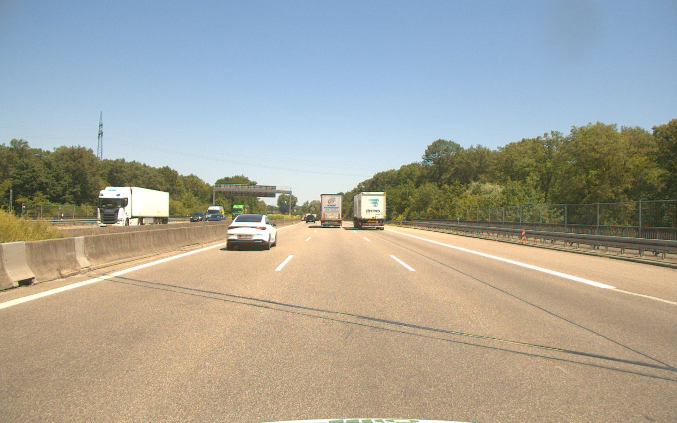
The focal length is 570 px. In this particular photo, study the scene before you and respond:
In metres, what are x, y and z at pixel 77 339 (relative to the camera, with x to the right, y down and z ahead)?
(-3.40, 1.60, 7.25)

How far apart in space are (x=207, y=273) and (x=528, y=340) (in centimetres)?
1035

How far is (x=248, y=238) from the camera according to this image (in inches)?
848

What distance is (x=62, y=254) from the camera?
45.5 feet

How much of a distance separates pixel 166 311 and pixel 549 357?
6067mm

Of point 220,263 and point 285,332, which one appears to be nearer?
point 285,332

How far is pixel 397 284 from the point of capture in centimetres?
1316

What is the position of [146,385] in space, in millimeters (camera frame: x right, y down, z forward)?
(-1829, 1566, 5280)

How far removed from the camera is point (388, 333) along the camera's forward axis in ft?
25.0

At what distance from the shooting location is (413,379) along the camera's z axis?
18.1 ft

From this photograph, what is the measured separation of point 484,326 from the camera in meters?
8.25

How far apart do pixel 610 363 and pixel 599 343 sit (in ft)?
2.98

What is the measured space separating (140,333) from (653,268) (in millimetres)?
15793

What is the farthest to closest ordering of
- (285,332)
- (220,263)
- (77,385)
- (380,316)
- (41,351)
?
(220,263), (380,316), (285,332), (41,351), (77,385)

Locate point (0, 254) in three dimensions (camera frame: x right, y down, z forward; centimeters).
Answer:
(-684, 88, 1132)

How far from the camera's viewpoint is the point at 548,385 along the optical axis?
533cm

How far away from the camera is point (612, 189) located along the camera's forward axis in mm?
78911

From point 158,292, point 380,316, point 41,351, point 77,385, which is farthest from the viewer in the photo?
point 158,292

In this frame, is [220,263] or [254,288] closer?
[254,288]

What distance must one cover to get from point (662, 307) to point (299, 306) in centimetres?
639

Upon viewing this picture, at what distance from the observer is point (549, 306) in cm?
998

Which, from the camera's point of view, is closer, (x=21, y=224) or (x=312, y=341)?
(x=312, y=341)

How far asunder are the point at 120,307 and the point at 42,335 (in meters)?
2.20
